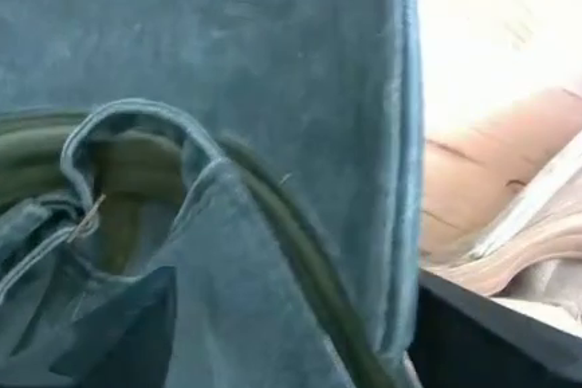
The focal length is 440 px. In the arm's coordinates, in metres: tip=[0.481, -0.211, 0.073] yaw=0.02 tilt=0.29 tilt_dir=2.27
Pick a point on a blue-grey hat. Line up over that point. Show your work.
Blue-grey hat: pixel (242, 297)
Where the gripper would land: (294, 289)
Gap right in the picture: about -0.014 m
Gap up in the picture: about -0.003 m
Picture right, in the arm's axes = (cos(yaw), sin(yaw)) = (cos(0.02), sin(0.02)) = (1.000, 0.020)
Picture up, in the arm's axes = (-sin(yaw), cos(yaw)) = (-0.020, 1.000)
Move = gap right * picture right + gap up * picture up = -0.014 * (1.000, 0.020) + (-0.003) * (-0.020, 1.000) = (-0.014, -0.003) m
New position = tip + move = (0.481, -0.211) + (-0.014, -0.003) = (0.467, -0.214) m
Distance to move = sqrt((-0.014)^2 + (-0.003)^2) = 0.014 m
Lined up to begin with (within 0.02 m)? 0.014 < 0.02, so yes
